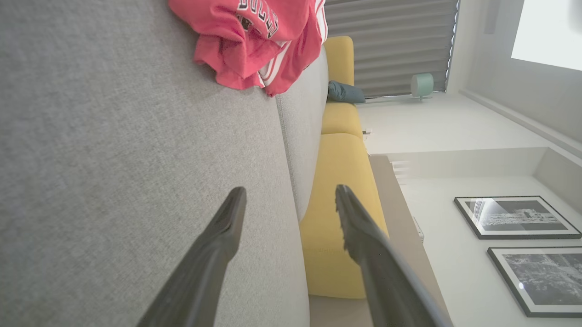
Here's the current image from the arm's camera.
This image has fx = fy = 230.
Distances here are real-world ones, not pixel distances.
> Distance, the point at <244, 113> to the point at <294, 118>?
Just about 43.3 cm.
> Depth estimate for the point at <235, 89>, please.
That's 24.2 cm.
> From this vantage point, how far off is the point at <294, 118>?
I'd say 68.2 cm.
> Is the point at <120, 205> farther from the camera than the point at <330, 69>, or is it the other way around?
The point at <330, 69> is further.
